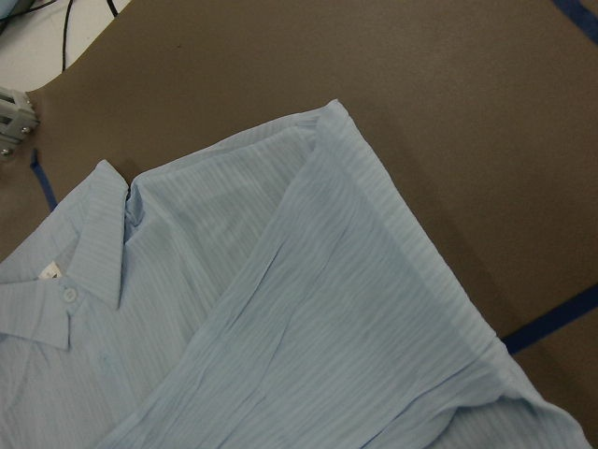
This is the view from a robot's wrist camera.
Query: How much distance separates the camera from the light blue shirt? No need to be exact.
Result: 0.30 m
